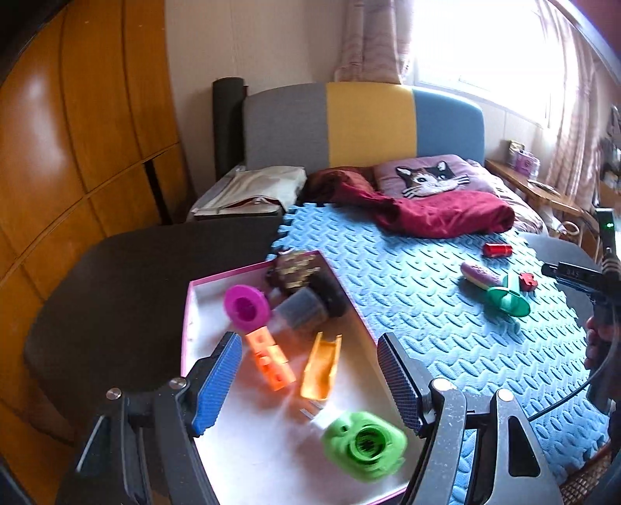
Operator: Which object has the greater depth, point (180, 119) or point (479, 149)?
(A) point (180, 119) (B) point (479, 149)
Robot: (A)
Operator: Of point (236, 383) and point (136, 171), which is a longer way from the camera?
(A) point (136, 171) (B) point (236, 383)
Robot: (A)
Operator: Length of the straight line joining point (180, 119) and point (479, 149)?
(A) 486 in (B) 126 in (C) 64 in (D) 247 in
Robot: (C)
